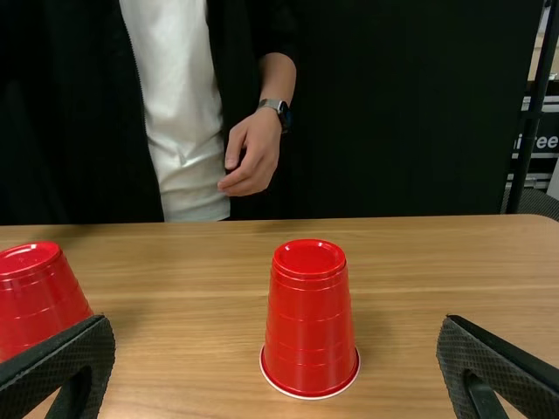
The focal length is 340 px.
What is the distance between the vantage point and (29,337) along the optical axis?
301 millimetres

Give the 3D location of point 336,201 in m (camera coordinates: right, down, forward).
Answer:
(0.178, -0.028, 0.963)

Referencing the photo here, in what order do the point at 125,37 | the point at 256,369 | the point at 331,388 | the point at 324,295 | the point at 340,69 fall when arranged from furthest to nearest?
the point at 340,69, the point at 125,37, the point at 256,369, the point at 331,388, the point at 324,295

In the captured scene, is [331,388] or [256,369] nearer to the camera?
[331,388]

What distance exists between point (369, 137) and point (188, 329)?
2.338 ft

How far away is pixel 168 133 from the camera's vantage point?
0.615m

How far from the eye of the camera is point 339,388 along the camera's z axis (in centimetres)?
29.6

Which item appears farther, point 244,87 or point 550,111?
point 550,111

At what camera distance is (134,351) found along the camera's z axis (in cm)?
34.9

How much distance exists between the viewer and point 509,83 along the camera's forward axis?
0.886 metres

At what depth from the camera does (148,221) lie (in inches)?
27.05

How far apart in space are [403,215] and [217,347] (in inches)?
32.27

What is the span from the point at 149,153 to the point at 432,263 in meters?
0.513

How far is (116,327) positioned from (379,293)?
0.315 metres

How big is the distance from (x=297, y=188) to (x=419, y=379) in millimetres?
655

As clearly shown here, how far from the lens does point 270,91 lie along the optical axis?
57.9 centimetres

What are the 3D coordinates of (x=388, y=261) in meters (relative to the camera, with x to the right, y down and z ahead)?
(0.166, 0.073, 0.491)

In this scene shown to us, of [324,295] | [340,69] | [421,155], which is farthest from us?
[421,155]

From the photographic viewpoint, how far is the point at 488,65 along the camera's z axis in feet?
2.823

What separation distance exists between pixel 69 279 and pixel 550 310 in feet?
1.691

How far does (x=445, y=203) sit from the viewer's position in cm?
100.9

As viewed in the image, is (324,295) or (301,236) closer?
(324,295)

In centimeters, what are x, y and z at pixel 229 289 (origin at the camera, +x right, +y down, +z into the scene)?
(-5.8, 10.3, 44.4)
